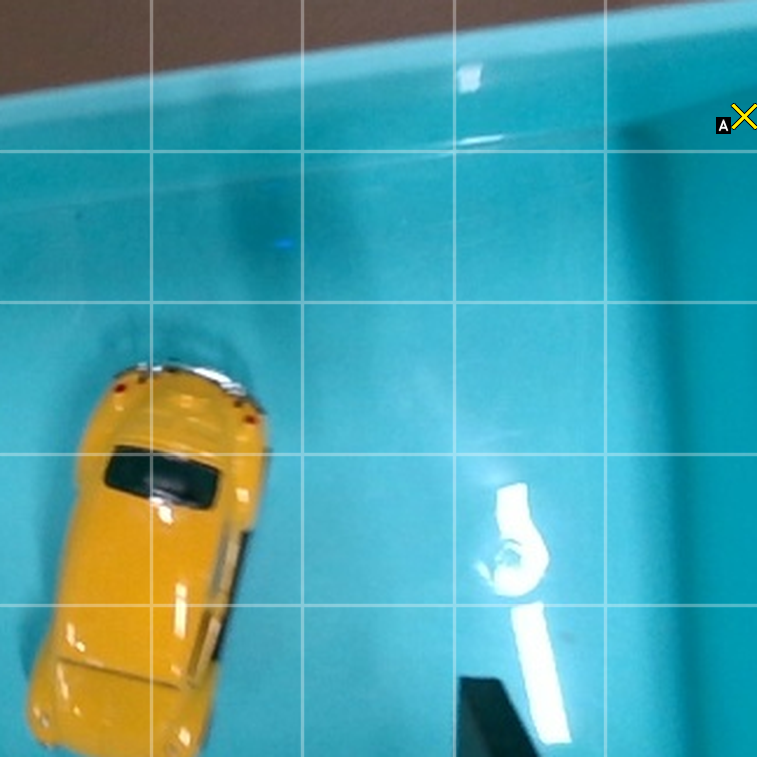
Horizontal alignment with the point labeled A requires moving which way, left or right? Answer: right
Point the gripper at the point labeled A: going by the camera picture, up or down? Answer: up
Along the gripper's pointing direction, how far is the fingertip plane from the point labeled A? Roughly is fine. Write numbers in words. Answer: three centimetres
